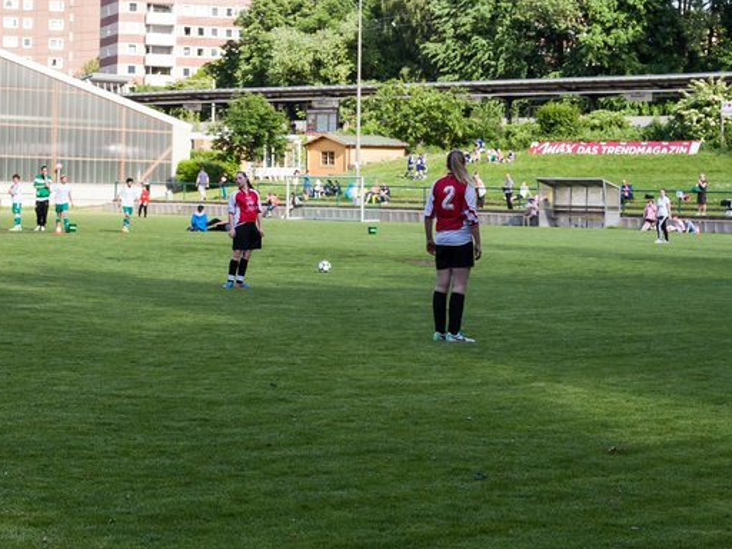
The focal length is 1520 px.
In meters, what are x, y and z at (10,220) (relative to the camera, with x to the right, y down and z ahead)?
(-11.92, -1.83, 51.83)

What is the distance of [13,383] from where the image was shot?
39.5 ft

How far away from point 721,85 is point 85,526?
2932 inches

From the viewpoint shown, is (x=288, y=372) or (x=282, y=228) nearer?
(x=288, y=372)

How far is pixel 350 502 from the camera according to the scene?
310 inches

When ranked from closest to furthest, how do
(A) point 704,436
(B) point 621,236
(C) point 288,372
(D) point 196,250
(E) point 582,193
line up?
(A) point 704,436, (C) point 288,372, (D) point 196,250, (B) point 621,236, (E) point 582,193

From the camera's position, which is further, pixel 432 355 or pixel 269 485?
pixel 432 355

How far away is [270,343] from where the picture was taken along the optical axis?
49.5 feet

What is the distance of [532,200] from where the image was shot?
59.2 meters

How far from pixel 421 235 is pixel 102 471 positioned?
35764 millimetres

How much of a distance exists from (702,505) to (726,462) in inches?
47.4

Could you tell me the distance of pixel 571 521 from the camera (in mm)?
7526

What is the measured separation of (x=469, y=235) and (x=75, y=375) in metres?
4.34

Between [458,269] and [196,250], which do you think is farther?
[196,250]

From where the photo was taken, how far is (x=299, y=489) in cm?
817

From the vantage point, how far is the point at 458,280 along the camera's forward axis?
1540 cm

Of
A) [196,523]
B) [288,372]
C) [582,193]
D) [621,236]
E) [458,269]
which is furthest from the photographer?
[582,193]

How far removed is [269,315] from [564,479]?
992 centimetres

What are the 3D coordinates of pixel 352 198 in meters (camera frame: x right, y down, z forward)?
(-0.61, -3.53, 69.96)

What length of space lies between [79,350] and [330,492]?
667 centimetres

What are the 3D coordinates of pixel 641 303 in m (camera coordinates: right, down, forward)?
(3.74, 0.40, 20.45)

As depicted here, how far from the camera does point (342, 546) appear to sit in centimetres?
698

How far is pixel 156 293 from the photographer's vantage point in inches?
842
